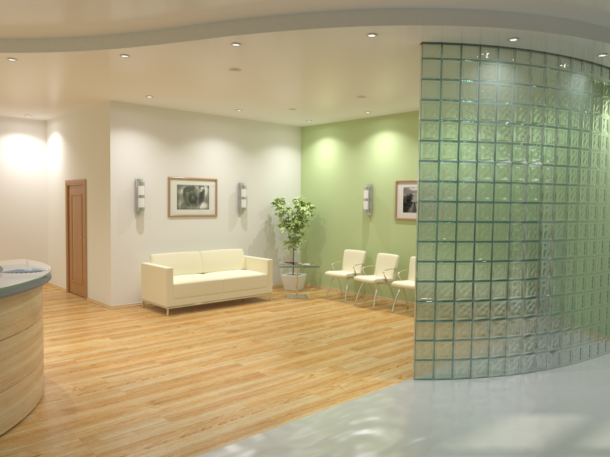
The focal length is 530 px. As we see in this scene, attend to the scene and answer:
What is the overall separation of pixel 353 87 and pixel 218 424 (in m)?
4.82

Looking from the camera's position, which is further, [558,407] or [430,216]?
[430,216]

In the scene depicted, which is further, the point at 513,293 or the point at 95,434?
the point at 513,293

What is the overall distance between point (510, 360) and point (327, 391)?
6.57 feet

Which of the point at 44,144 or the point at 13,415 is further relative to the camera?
the point at 44,144

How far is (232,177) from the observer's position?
10.0m

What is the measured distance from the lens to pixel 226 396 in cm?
483

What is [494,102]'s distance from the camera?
208 inches

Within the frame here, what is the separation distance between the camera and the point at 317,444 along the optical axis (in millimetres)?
3884

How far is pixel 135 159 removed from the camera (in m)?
8.72

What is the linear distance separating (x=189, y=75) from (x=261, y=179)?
3.99 meters

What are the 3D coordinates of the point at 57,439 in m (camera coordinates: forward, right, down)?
(3.92, -1.84, 1.57)

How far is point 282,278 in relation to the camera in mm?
10514

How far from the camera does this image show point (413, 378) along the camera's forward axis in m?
5.37

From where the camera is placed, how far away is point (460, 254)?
5.30 metres

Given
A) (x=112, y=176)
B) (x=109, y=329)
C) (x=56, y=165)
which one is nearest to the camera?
(x=109, y=329)

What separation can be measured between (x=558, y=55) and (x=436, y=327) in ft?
10.2

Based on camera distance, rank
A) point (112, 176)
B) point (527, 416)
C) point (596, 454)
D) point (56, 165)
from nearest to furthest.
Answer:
1. point (596, 454)
2. point (527, 416)
3. point (112, 176)
4. point (56, 165)

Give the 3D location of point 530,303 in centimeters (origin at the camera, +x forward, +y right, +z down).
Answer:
(555, 237, 79)

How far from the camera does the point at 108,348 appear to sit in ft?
20.6

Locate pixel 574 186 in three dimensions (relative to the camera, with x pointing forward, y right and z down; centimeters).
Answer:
(576, 294, -46)

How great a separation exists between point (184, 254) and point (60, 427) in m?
5.04

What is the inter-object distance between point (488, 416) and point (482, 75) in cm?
320
